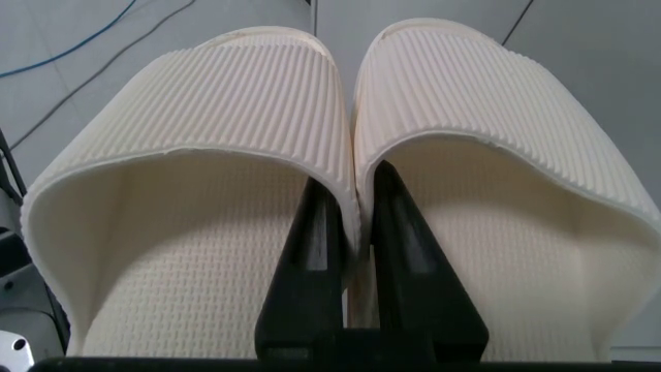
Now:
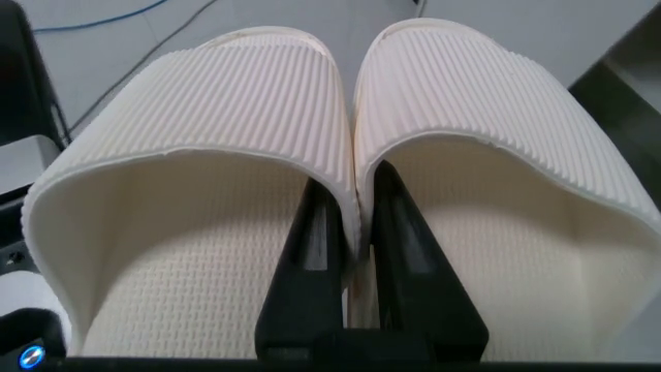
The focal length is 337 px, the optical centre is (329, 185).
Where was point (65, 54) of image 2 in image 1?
out of view
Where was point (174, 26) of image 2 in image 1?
[86, 71]
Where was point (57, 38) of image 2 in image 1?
out of view
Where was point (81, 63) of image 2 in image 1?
out of view
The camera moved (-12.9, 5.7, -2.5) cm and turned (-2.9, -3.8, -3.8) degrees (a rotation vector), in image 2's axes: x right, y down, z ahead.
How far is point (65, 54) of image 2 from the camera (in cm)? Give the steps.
In image 1: out of view, so can't triangulate
Depth by eye: about 88.7 cm
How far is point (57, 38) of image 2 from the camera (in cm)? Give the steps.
In image 1: out of view, so can't triangulate
Depth by eye: about 90.8 cm
